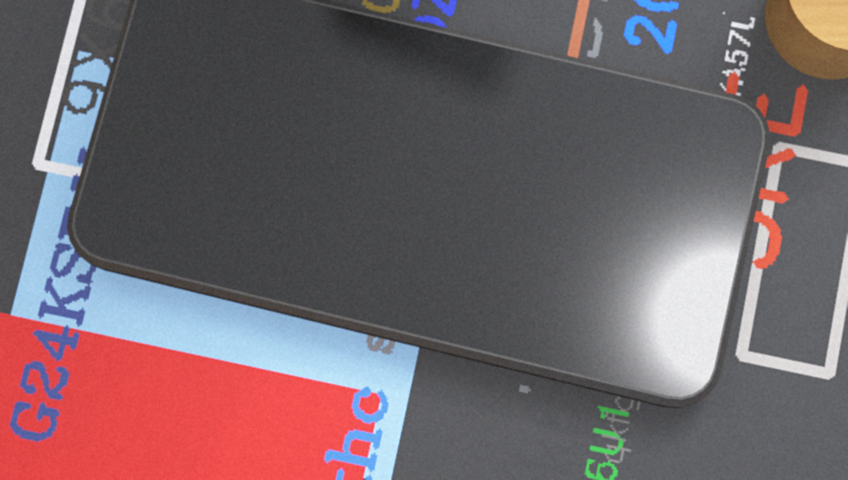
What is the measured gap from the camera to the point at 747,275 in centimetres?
32.8

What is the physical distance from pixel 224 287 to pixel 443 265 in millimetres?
47

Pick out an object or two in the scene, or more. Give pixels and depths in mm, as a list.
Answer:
- phone (427, 189): 324 mm

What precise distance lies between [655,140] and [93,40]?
0.127 metres

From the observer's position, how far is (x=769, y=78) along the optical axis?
33.6 centimetres

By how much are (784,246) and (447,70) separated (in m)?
0.082

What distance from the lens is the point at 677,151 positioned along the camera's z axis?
0.325 m

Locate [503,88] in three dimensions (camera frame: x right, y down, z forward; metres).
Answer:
(0.017, -0.033, 0.328)

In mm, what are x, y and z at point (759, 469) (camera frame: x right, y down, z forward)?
(71, 49, 322)

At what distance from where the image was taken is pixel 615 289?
1.050ft

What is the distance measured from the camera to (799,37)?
0.321 metres

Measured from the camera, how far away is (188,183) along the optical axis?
12.81 inches

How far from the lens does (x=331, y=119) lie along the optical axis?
0.327m

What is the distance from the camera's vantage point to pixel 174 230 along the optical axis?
32.4cm

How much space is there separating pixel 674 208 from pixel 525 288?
0.036m
